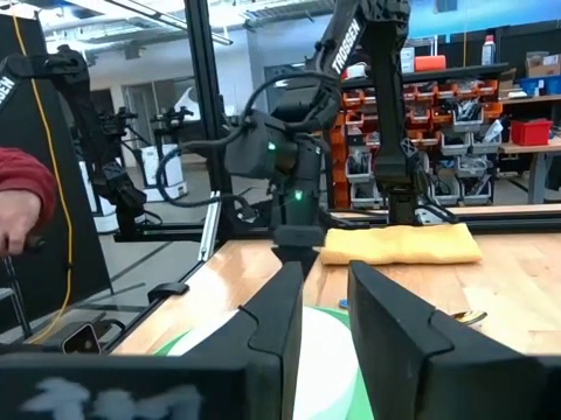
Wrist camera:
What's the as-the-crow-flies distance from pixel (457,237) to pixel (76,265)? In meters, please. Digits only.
2.37
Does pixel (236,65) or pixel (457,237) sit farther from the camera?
pixel (236,65)
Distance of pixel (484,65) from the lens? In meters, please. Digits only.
2.00
